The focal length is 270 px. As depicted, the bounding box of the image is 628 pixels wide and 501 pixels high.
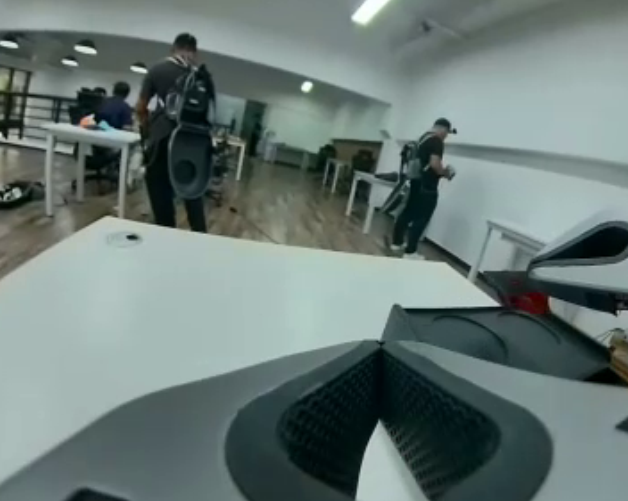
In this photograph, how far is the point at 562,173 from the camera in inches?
63.03

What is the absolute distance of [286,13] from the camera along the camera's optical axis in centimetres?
329.2

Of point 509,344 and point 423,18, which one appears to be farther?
point 423,18

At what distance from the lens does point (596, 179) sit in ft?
4.30

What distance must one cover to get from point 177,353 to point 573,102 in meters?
2.85

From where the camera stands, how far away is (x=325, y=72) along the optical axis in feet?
12.81

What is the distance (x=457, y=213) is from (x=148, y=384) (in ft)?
10.96

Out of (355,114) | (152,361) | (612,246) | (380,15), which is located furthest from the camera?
(355,114)

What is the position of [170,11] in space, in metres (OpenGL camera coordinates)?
(-2.341, 3.356, -2.997)

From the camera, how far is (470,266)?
8.928ft

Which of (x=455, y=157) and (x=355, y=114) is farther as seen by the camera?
(x=355, y=114)

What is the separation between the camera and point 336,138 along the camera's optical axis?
17.493 feet

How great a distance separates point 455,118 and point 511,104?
889 mm

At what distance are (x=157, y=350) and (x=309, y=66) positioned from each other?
470.2 centimetres

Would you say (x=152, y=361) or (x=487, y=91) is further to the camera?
(x=487, y=91)

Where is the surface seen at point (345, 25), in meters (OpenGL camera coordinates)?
(0.340, 3.628, -3.489)

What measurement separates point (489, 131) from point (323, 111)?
354.6cm

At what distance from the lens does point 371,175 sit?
3613 mm

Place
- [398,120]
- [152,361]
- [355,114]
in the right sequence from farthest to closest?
[355,114]
[398,120]
[152,361]

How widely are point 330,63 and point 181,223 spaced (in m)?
3.43

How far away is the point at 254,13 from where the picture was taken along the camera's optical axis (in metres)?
3.23

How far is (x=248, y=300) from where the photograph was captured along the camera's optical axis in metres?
0.38

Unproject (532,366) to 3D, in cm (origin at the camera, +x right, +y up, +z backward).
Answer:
(19.8, -11.9, -19.7)
